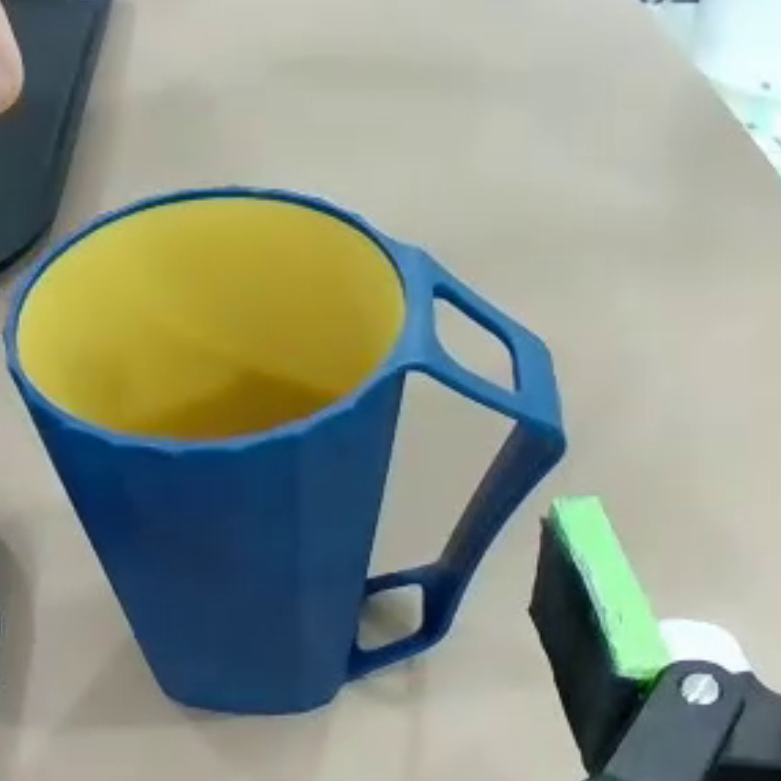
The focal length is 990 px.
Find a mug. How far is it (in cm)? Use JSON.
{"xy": [261, 450], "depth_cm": 15.9}
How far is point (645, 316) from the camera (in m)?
0.348
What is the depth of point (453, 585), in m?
0.228
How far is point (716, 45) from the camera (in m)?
0.743
